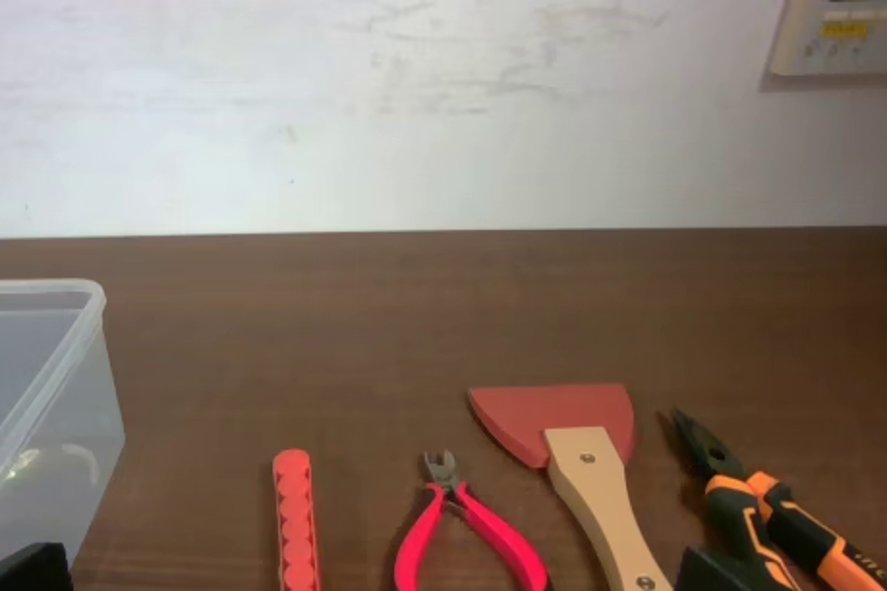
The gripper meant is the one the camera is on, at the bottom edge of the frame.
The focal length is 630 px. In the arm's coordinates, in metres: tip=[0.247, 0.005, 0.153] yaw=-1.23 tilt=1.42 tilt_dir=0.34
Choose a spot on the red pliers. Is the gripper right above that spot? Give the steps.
Red pliers: at (445, 489)
Going straight down, the gripper lands: below the image
Offset right in the image ≈ 0.037 m
Offset up in the image ≈ 0.167 m
Image right, in the arm's axes = (cos(yaw), sin(yaw)) = (cos(-1.23), sin(-1.23)) = (0.334, -0.942)
Image up, in the arm's axes = (-sin(yaw), cos(yaw)) = (0.942, 0.334)
Move = offset right × image right + offset up × image up = 0.037 × (0.334, -0.942) + 0.167 × (0.942, 0.334) = (0.170, 0.021) m
Goal = tip + move = (0.247, 0.005) + (0.170, 0.021) = (0.417, 0.026) m
Distance to move = √(0.170² + 0.021²) = 0.171 m
Lined up (within 0.02 m)? 0.171 ≥ 0.02, so no
